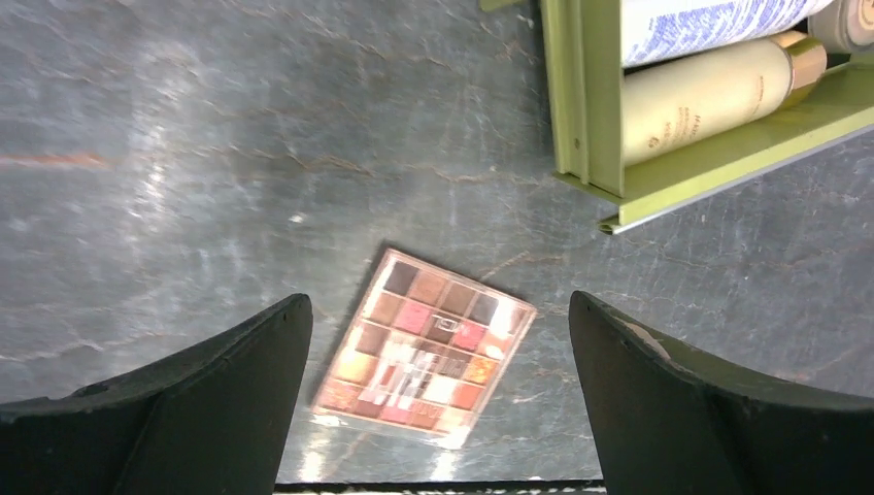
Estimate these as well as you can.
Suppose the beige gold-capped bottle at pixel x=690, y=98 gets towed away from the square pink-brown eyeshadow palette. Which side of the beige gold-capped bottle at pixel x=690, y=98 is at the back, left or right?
Left.

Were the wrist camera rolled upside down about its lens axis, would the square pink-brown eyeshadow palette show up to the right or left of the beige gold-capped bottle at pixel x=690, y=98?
Right.

